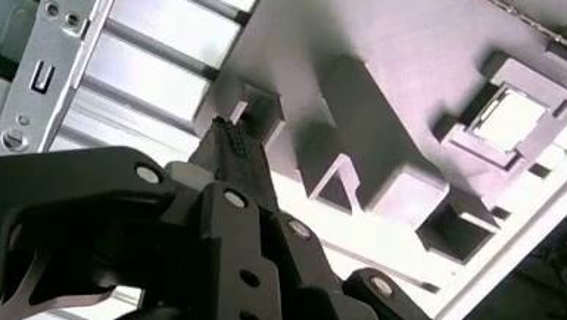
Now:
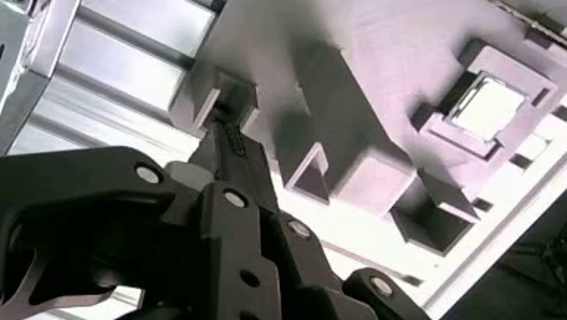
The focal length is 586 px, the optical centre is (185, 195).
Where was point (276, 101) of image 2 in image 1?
[300, 111]
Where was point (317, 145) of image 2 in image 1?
[342, 156]
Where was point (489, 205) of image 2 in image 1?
[507, 214]
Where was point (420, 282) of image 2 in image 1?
[437, 289]
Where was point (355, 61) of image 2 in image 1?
[380, 72]
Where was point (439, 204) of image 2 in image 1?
[461, 213]
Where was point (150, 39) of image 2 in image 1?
[176, 50]
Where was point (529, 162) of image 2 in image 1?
[548, 172]
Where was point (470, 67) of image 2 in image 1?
[492, 78]
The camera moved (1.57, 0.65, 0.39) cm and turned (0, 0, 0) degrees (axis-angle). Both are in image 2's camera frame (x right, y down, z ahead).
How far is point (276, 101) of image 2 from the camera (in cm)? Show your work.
Match in image 1: (300, 111)
Lens distortion: small
Corrected for the turn = (300, 111) rotated by (0, 0, 0) degrees = (300, 111)
Parallax in x = 300 − 276 = 24 px
Pixels from centre = 300 − 185 = 115 px
Depth = (focal length × move right − pixels from centre × move ahead) ÷ parallax = (586 × 1.57 − 115 × 0.39) ÷ 24 = (920.02 − 44.85) ÷ 24 = 875.17 ÷ 24 = 36.5 cm
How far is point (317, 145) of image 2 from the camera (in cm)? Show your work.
Match in image 1: (342, 156)
Lens distortion: small
Corrected for the turn = (342, 156) rotated by (0, 0, 0) degrees = (342, 156)
Parallax in x = 342 − 317 = 25 px
Pixels from centre = 342 − 185 = 157 px
Depth = (focal length × move right − pixels from centre × move ahead) ÷ parallax = (586 × 1.57 − 157 × 0.39) ÷ 25 = (920.02 − 61.23) ÷ 25 = 858.79 ÷ 25 = 34.4 cm
